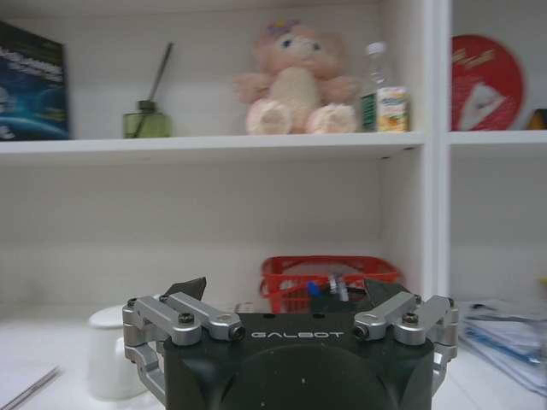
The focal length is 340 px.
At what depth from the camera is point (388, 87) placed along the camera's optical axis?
56.7cm

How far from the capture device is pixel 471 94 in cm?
63.1

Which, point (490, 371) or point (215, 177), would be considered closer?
point (490, 371)

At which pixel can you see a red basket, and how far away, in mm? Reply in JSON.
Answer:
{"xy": [329, 282], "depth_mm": 548}

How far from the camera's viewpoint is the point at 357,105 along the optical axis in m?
0.63

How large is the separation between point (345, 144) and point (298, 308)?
0.29 meters

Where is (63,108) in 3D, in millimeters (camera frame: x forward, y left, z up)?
(731, 453, 221)

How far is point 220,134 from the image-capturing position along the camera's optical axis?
2.421 ft

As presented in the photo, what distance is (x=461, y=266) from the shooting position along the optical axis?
719mm

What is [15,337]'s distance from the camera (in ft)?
1.93

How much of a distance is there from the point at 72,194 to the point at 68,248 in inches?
5.02

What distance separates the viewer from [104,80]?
2.448 feet

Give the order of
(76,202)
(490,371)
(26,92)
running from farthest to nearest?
(76,202)
(26,92)
(490,371)

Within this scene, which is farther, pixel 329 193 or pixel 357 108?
pixel 329 193

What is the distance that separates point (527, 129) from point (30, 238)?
3.586 ft

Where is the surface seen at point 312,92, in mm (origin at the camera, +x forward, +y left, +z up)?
(613, -80, 212)

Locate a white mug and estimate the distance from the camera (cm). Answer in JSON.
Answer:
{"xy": [111, 354], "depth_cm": 39.7}

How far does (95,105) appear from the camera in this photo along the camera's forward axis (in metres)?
0.75

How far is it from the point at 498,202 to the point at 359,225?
11.82 inches
